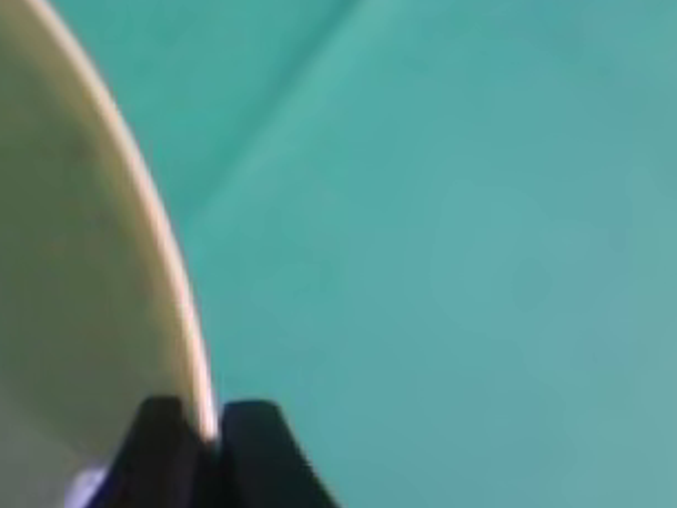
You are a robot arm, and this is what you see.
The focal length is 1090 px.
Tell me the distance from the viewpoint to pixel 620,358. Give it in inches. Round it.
11
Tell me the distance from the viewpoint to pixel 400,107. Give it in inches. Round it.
11
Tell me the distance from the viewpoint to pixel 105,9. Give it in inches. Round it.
10
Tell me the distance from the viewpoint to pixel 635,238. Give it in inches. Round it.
12
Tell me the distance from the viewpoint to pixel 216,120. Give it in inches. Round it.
10
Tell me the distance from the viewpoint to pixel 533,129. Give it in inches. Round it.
11
